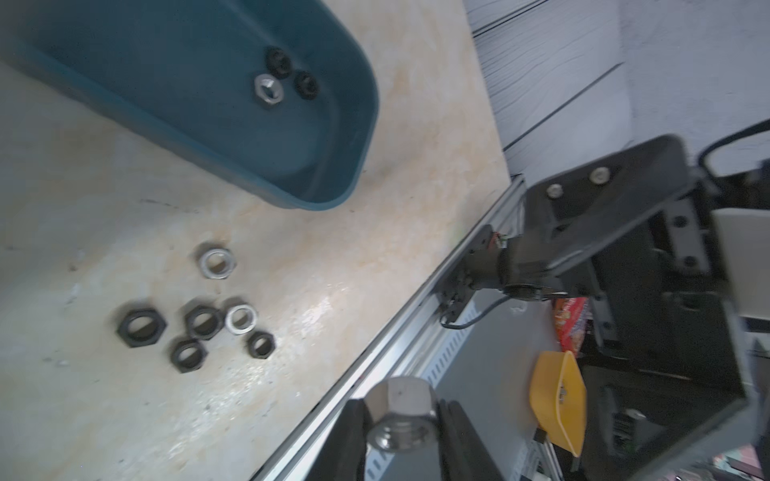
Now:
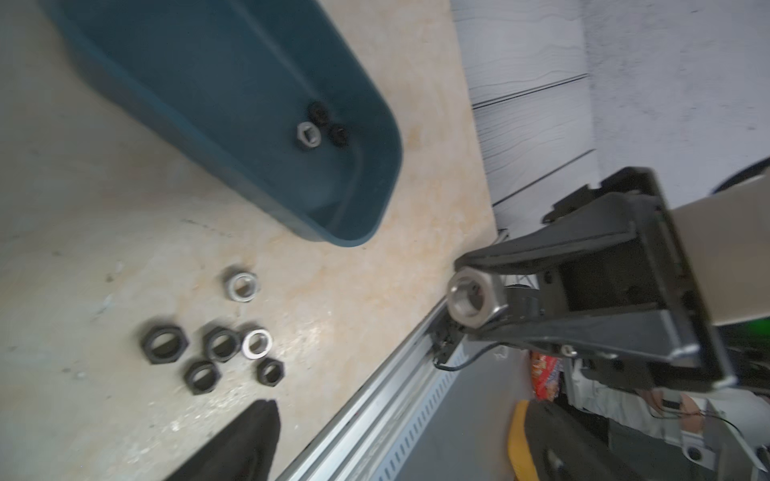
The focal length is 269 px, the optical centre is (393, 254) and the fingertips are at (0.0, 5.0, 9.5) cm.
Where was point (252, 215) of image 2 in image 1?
[219, 186]
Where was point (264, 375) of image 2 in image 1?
[255, 349]
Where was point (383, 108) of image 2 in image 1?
[353, 47]
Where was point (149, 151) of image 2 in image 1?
[87, 129]
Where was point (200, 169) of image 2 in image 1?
[149, 143]
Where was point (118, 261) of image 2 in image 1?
[78, 249]
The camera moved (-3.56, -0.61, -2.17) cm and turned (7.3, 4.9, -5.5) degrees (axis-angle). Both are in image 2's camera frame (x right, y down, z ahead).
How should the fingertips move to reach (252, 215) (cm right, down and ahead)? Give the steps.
Match in image 1: (219, 186)
Lens distortion: small
Corrected for the turn = (219, 186) rotated by (-7.3, -4.9, 5.5) degrees = (196, 201)
Shift in x = 196 - 252 = -56 px
Pixels from centre = 196 - 393 = -197 px
Depth = (focal length * move right - pixels from centre * move ahead) / shift = (269 * (-3.56) - (-197) * (-2.17)) / (-56) = (-957.64 - 427.49) / (-56) = -1385.13 / (-56) = 24.7 cm
Right of the camera ~ -13.0 cm
Down from the camera ~ -3.4 cm
From the fingertips = (right, down, depth) - fingertips = (-13.0, -3.4, 24.7) - (0.0, 5.0, 9.5) = (-13.0, -8.4, 15.2) cm
Between the fingers? no
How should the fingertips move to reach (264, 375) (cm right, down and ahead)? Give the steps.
Match in image 1: (255, 349)
Lens distortion: small
Corrected for the turn = (255, 349) rotated by (-7.3, -4.9, 5.5) degrees = (205, 379)
Shift in x = 205 - 264 = -59 px
Pixels from centre = 205 - 393 = -188 px
Depth = (focal length * move right - pixels from centre * move ahead) / shift = (269 * (-3.56) - (-188) * (-2.17)) / (-59) = (-957.64 - 407.96) / (-59) = -1365.6 / (-59) = 23.1 cm
Right of the camera ~ -11.2 cm
Down from the camera ~ 9.8 cm
From the fingertips = (right, down, depth) - fingertips = (-11.2, 9.8, 23.1) - (0.0, 5.0, 9.5) = (-11.2, 4.8, 13.6) cm
Between the fingers? no
